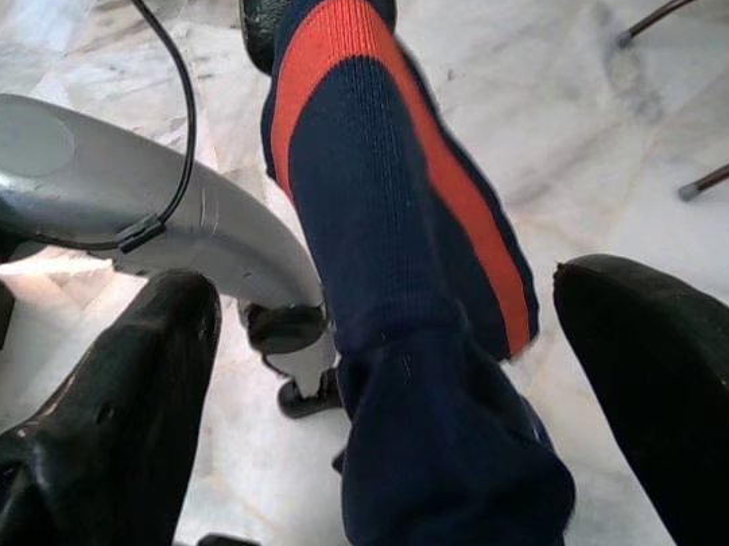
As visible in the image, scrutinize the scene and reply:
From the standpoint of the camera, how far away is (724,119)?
3.213ft

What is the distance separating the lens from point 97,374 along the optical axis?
65mm

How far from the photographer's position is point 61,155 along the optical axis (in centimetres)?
32.0

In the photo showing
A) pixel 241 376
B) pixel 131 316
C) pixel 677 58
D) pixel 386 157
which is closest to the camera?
pixel 131 316

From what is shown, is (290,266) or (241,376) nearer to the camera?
(290,266)

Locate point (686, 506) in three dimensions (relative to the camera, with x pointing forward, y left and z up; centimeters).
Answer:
(7.5, -4.3, -3.1)

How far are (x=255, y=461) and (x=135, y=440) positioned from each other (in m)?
0.811

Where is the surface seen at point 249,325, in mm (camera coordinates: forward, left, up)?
(536, 115, -52)

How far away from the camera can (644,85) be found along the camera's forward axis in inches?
41.10

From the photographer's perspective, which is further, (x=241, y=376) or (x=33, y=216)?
(x=241, y=376)

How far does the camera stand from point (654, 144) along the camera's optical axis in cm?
98.0

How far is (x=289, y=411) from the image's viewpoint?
2.707ft

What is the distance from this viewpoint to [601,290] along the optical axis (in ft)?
0.300

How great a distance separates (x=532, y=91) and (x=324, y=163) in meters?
1.085

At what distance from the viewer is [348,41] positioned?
117 mm

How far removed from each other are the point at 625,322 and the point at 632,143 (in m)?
1.032

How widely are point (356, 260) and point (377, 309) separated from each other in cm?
1.2

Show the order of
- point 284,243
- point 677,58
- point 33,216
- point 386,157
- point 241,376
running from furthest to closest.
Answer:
point 677,58 → point 241,376 → point 284,243 → point 33,216 → point 386,157

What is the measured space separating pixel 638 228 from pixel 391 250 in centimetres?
93.1

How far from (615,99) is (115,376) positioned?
3.772 ft

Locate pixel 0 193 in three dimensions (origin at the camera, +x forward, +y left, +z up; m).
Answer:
(0.300, 0.209, 0.046)

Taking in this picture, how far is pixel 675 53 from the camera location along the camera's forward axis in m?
1.067

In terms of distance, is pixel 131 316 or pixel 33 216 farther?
pixel 33 216
